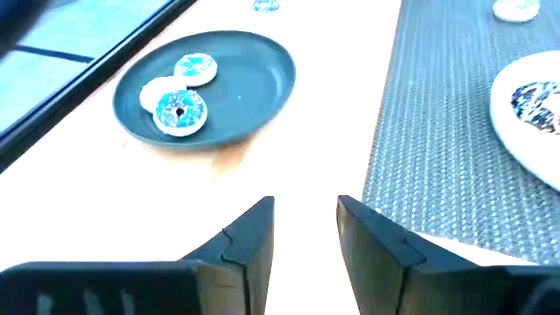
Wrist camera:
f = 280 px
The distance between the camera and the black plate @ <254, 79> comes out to 32.4 cm.
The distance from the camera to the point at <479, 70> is 31.5 cm.
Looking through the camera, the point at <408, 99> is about 29.5 cm away.
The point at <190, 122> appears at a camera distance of 26.6 cm.
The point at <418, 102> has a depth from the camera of 29.0 cm.
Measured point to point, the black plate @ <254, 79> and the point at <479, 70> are 25.4 cm apart.
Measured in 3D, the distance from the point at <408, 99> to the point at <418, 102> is 1.1 cm.
